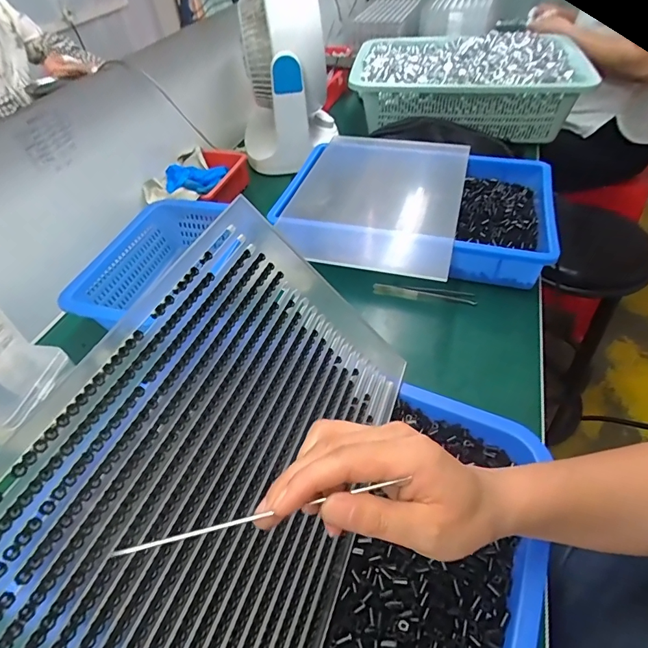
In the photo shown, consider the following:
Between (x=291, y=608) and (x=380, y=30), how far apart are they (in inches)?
63.36

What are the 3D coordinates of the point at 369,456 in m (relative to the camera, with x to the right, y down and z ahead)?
(0.022, 0.065, 0.211)

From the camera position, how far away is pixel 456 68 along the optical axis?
0.817 m

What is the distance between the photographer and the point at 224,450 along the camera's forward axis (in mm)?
273

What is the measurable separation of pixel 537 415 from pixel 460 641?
9.34 inches

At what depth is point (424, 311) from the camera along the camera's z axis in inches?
21.91

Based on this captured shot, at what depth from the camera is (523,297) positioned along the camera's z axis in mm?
541

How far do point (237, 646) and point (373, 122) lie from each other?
2.843 ft

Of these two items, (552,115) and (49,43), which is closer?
(552,115)

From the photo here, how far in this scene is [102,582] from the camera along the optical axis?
209 mm

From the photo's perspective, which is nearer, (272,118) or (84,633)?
(84,633)

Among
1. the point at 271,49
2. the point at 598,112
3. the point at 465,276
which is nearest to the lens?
the point at 465,276

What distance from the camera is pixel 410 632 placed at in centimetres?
28.6

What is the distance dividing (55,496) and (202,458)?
78 millimetres

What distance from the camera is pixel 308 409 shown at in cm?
32.8

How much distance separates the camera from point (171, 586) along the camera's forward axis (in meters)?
0.229

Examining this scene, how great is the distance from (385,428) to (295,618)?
0.464 ft

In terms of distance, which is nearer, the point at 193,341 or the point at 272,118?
the point at 193,341

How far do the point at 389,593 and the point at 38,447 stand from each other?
24.3cm

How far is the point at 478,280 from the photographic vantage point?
21.95 inches

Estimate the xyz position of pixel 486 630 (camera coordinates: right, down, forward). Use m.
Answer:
(0.108, 0.204, 0.285)

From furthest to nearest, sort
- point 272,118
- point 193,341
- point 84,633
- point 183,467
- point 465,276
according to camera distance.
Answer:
1. point 272,118
2. point 465,276
3. point 193,341
4. point 183,467
5. point 84,633

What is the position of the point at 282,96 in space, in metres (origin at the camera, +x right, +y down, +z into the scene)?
(-0.069, -0.375, 0.707)
